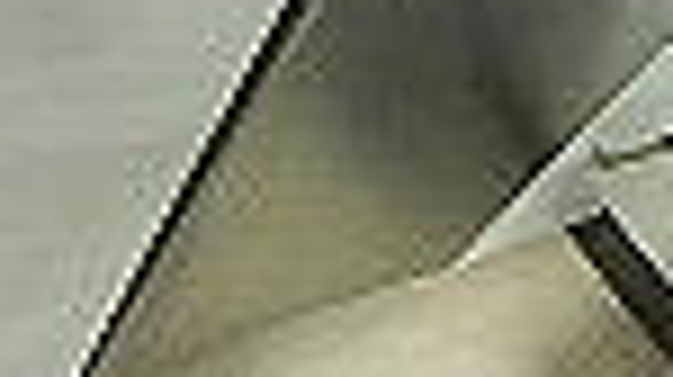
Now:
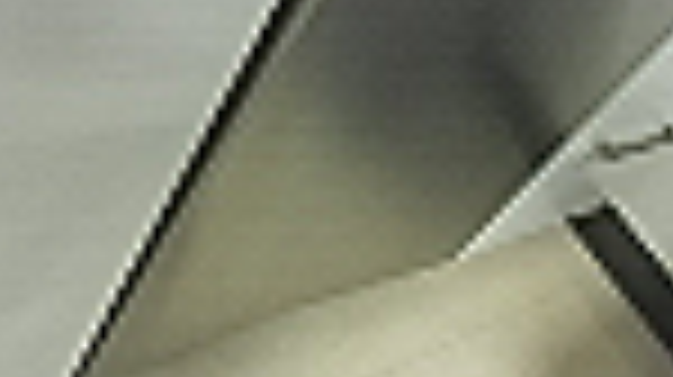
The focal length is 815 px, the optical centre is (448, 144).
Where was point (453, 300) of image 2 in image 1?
[450, 308]
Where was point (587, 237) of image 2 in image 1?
[587, 247]
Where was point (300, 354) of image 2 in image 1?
[298, 362]
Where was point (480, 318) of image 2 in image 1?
[477, 326]
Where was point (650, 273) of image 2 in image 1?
[649, 283]
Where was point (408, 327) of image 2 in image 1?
[405, 335]
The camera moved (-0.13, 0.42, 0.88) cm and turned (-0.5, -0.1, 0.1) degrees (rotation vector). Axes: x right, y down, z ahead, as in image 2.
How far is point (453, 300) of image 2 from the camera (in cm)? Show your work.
Match in image 1: (450, 308)
Lens distortion: small
Without the rotation = (450, 308) rotated by (0.5, 0.1, -0.1) degrees = (452, 301)
Disparity in x = 452 − 453 = -1 px, too small to triangulate
Depth by eye ≈ 139.2 cm
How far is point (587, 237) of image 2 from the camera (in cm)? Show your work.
Match in image 1: (587, 247)
Lens distortion: small
Without the rotation = (587, 247) rotated by (0.5, 0.1, -0.1) degrees = (588, 240)
Disparity in y = 240 − 237 = 3 px, too small to triangulate
Depth by eye ≈ 171.4 cm
